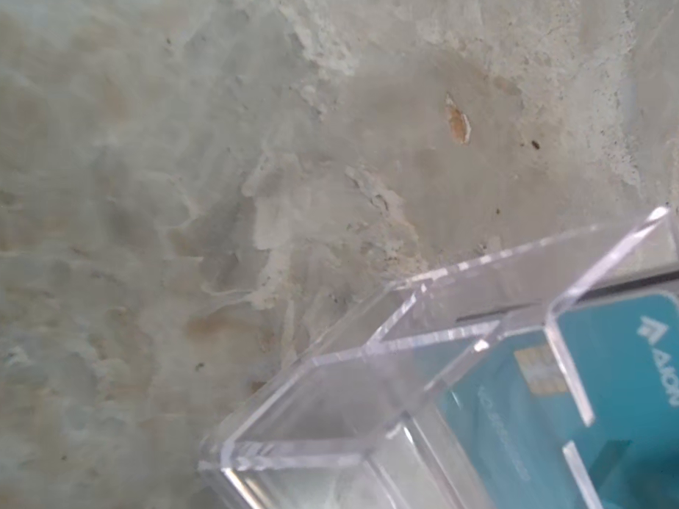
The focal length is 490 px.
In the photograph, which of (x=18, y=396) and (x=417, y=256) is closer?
(x=18, y=396)

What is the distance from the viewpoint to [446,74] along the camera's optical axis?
13.6 cm

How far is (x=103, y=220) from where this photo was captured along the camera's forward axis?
9.9 centimetres

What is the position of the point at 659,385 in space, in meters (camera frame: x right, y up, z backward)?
(0.057, -0.022, -0.077)

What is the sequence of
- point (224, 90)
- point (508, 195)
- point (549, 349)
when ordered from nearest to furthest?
point (549, 349)
point (224, 90)
point (508, 195)

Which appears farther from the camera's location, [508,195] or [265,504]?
[508,195]

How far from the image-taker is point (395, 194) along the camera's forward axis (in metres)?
0.127

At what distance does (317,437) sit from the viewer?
0.111 m

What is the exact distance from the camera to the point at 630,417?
0.081 m

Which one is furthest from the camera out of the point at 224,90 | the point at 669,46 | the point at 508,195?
the point at 669,46

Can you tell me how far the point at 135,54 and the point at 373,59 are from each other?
5.1 cm

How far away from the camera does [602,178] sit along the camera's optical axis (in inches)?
6.51

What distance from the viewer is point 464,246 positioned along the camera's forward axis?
13.5cm

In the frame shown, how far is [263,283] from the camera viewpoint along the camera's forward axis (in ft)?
0.361

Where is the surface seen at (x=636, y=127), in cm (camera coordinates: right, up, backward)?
(11.2, 4.5, -17.6)

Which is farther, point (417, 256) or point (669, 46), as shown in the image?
point (669, 46)

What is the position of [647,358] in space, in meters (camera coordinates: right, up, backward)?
(0.054, -0.017, -0.077)

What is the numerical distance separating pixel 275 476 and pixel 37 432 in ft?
0.142

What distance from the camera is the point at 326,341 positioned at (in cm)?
11.4

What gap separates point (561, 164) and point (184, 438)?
132 mm

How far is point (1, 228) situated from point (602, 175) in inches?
6.53

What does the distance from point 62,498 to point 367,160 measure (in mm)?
89

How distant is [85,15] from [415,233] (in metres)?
0.076
